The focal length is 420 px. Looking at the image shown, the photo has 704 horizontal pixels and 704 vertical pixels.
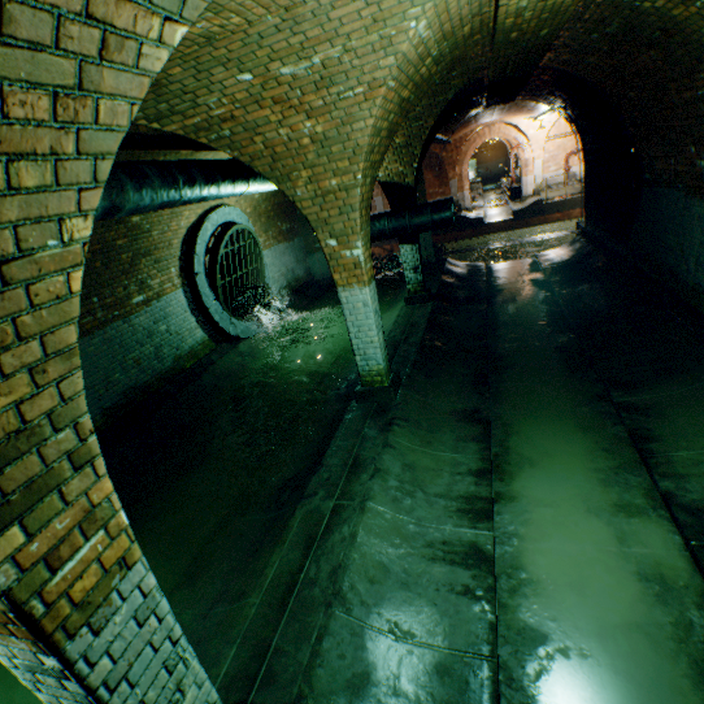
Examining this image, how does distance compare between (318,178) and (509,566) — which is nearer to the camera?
(509,566)

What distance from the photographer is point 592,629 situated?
323 cm

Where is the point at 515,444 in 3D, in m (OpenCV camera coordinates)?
(2.20, 1.27, 5.57)

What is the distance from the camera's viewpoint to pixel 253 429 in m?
7.57

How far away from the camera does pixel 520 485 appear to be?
487cm

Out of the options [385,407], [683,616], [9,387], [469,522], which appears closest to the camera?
[9,387]

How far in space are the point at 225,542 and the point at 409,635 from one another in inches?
98.9

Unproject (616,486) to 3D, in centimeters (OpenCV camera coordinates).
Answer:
(292, 150, 454)

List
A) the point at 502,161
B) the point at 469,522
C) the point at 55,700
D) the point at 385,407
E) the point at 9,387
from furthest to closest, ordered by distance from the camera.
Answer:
the point at 502,161, the point at 385,407, the point at 469,522, the point at 55,700, the point at 9,387

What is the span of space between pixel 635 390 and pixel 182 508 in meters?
6.68

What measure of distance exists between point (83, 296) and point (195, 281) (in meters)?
2.78

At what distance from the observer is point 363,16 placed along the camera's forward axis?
135 inches

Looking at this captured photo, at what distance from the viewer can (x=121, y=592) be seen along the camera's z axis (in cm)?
175

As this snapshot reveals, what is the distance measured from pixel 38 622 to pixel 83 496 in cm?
44

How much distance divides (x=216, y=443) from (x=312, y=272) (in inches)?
405

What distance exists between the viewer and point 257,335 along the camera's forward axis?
1178 centimetres

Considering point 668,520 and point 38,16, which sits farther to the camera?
point 668,520

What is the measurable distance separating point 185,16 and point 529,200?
28.2 metres

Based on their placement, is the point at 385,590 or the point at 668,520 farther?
the point at 668,520

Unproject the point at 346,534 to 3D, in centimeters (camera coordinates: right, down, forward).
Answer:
(-6, 185, 409)

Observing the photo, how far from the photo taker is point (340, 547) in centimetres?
395

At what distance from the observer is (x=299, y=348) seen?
11199mm

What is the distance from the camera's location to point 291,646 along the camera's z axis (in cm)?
313
